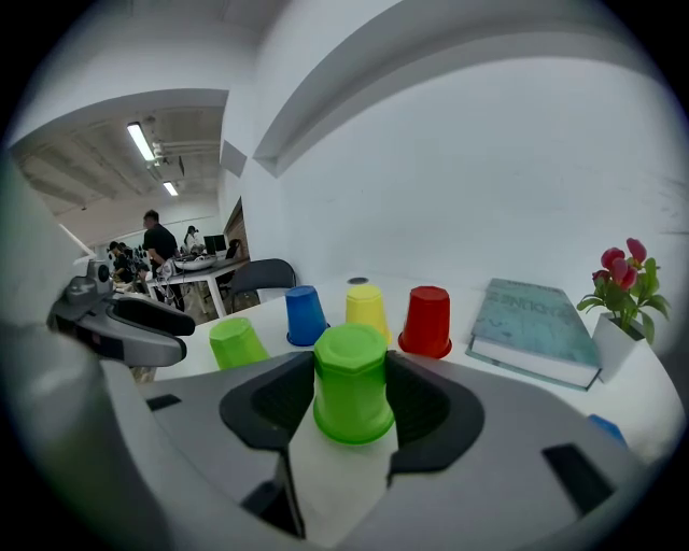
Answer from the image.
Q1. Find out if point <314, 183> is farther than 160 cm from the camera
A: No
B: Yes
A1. A

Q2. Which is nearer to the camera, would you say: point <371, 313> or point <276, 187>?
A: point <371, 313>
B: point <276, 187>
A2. A

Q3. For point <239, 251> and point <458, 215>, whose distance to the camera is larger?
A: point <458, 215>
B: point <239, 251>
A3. B

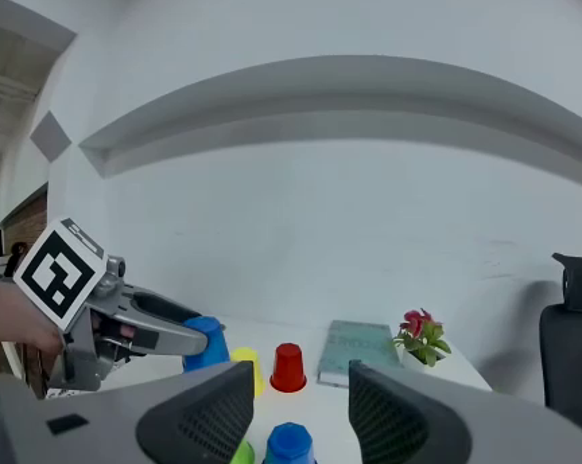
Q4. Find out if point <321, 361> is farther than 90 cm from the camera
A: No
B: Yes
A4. A

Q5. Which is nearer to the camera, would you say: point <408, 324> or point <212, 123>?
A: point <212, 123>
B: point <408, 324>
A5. B

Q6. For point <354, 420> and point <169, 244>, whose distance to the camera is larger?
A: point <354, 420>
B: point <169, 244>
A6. B

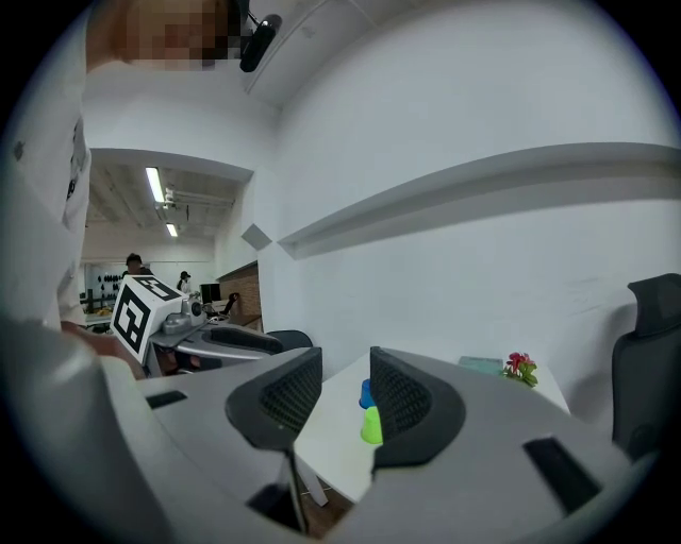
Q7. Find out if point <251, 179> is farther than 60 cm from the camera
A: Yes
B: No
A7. A

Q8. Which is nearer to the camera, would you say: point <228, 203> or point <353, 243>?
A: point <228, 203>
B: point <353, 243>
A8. B

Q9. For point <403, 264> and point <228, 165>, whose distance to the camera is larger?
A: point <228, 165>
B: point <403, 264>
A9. A

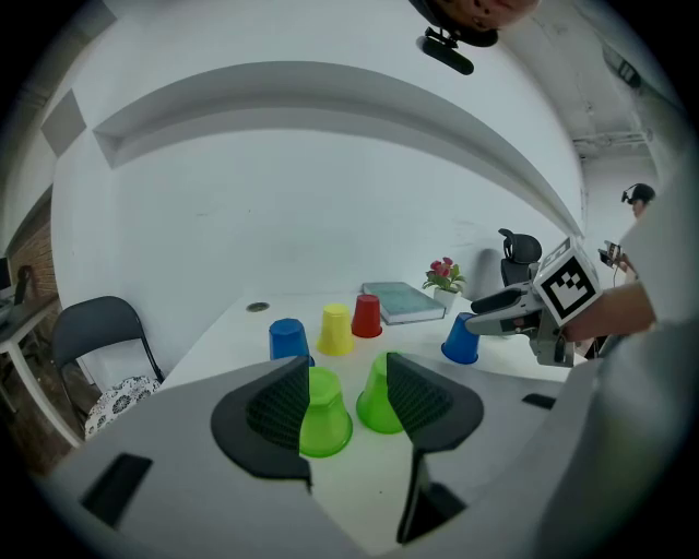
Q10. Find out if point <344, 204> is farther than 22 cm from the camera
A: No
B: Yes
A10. B

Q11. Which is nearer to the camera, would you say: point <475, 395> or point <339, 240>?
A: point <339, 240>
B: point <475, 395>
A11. B

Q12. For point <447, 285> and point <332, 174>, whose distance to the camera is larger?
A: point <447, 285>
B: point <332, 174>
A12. B

